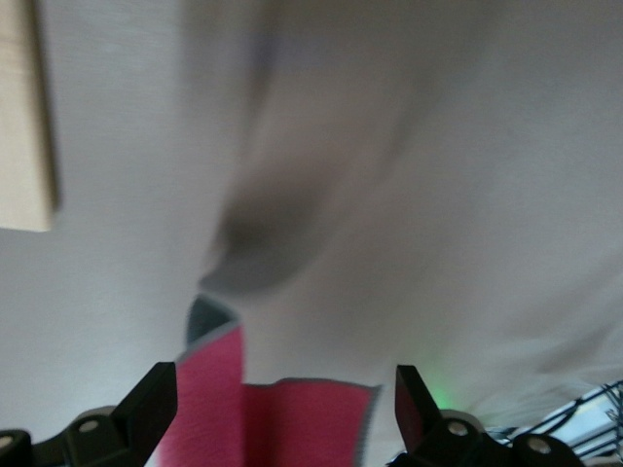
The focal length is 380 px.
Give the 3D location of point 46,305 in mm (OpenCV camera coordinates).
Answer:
(-212, 56, 295)

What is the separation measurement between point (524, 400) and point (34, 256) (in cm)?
74.4

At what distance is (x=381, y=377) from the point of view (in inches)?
19.33

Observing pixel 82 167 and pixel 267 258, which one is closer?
pixel 82 167

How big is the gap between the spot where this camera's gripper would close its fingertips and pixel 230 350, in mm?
50

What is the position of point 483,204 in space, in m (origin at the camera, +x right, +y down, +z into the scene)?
(0.134, -0.024, 0.297)

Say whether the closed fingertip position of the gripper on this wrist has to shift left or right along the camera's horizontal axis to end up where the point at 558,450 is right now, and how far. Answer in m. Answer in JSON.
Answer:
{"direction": "right", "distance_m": 0.072}

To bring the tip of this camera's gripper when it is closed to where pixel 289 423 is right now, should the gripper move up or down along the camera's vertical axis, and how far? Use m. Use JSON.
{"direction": "down", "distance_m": 0.048}

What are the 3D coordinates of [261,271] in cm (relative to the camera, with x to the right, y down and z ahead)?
(-4.3, 3.0, 30.9)

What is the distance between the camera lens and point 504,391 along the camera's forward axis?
23.96 inches

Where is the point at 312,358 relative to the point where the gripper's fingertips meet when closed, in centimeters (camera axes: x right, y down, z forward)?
(1.0, 8.0, 26.1)

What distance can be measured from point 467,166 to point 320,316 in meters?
0.19

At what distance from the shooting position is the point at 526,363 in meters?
0.54

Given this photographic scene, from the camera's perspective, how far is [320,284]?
33.3 cm

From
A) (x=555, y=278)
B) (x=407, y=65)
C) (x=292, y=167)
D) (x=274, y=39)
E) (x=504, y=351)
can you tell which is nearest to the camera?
(x=274, y=39)

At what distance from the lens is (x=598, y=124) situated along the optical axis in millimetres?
259

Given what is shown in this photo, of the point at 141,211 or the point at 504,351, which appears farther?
the point at 504,351

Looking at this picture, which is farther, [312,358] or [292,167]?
[312,358]

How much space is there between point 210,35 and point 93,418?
0.17m

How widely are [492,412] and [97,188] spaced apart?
0.73m

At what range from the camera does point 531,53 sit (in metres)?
0.22

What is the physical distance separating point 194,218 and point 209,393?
11.8cm

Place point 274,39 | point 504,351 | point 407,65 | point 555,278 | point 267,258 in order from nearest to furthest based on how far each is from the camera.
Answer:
point 274,39
point 407,65
point 267,258
point 555,278
point 504,351

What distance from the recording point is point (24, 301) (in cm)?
28.8

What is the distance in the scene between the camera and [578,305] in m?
0.44

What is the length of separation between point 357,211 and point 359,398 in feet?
0.42

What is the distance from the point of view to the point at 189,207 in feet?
0.83
